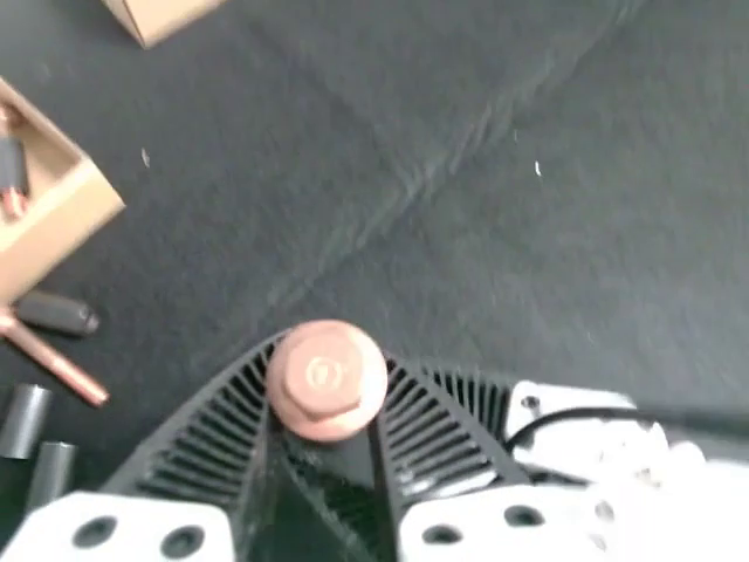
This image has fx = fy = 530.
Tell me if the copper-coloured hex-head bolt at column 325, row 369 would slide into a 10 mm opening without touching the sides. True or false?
false
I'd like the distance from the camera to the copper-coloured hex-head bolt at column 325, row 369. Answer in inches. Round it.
4 in
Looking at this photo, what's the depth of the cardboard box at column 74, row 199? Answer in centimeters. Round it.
26 cm
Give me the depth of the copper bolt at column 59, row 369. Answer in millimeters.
251 mm
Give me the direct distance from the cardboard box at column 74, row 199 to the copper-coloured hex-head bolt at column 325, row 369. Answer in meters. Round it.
0.21 m
